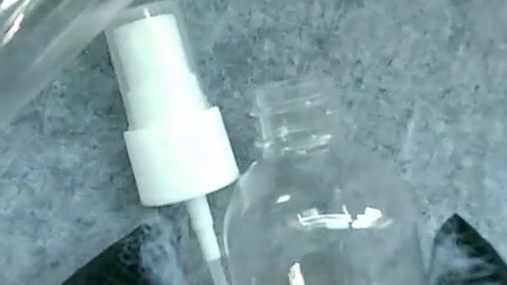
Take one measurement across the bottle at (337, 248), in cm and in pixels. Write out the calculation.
True span ~ 5.3 cm
Edges: (227, 265), (416, 236)
Span in pixels = sqrt((416 - 227)**2 + (265 - 236)**2) = 191 px
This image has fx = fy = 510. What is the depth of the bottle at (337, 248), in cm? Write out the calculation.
Depth = focal length * true span / span in pixels = 510 * 5.3 / 191 = 14.2 cm
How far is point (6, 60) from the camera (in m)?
0.12
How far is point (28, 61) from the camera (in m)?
0.12
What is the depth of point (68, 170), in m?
0.12
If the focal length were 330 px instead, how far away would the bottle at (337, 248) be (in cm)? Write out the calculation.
Depth = focal length * true span / span in pixels = 330 * 5.3 / 191 = 9.2 cm
